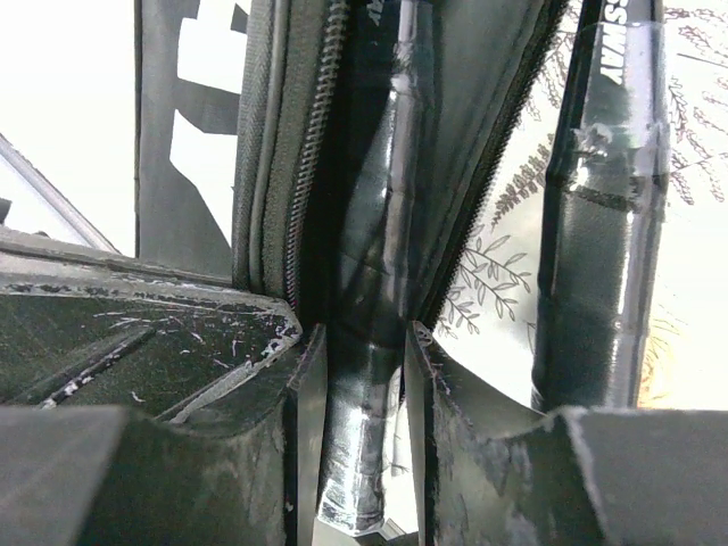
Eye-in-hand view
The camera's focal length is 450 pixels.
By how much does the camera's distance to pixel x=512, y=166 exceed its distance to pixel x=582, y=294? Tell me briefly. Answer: by 2.5 centimetres
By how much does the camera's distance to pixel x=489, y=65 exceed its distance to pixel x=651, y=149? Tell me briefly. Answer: by 2.2 centimetres
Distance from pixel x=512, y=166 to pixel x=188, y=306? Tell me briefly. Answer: ~9.3 centimetres
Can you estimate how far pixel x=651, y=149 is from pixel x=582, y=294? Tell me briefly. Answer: Just about 3.3 centimetres.
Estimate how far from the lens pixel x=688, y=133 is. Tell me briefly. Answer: Looks like 10.2 centimetres.
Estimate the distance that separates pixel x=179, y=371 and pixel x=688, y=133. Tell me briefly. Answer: approx 12.8 centimetres
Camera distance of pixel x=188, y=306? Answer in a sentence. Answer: It's roughly 9.8 centimetres from the lens.
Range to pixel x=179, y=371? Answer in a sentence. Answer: It's roughly 9.9 centimetres from the lens.
